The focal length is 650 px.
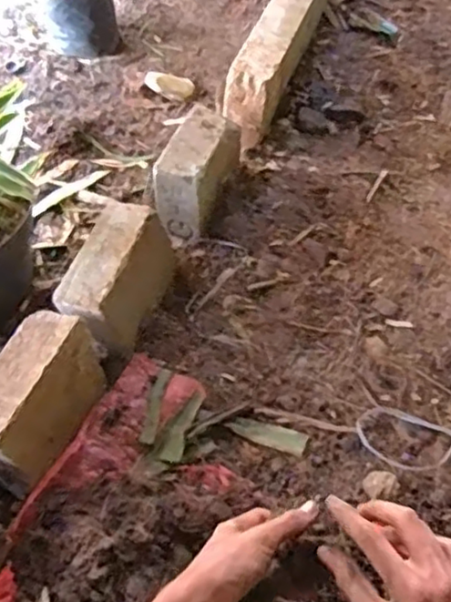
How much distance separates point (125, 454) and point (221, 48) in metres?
0.912

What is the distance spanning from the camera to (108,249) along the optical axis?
83.6cm

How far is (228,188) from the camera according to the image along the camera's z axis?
103.5 centimetres

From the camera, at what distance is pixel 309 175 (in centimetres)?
109.8

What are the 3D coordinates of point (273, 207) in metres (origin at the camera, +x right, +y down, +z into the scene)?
(0.079, -0.154, 1.053)

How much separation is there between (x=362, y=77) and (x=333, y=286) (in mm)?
520

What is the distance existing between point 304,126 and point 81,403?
0.664m

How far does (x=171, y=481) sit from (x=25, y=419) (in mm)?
180

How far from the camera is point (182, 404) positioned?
82.7cm

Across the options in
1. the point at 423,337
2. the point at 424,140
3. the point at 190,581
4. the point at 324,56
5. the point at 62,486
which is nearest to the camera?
the point at 190,581

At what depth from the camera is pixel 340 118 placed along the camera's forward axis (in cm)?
119.8

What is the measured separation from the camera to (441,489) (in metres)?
0.784

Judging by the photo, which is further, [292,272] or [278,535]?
[292,272]

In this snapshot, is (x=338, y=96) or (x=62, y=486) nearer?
(x=62, y=486)

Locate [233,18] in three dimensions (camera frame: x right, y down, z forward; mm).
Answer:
(19, -632, 1404)

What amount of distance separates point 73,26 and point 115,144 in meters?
0.287

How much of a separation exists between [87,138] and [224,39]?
423mm

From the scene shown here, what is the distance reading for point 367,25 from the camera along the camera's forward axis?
1.349 metres

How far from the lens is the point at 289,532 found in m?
0.542

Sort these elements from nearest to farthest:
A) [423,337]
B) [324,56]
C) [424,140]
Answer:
[423,337] → [424,140] → [324,56]

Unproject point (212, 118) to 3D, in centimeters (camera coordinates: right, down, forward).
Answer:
(-2.0, -28.3, 98.9)

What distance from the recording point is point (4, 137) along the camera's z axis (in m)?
1.130

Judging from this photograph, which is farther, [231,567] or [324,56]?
[324,56]
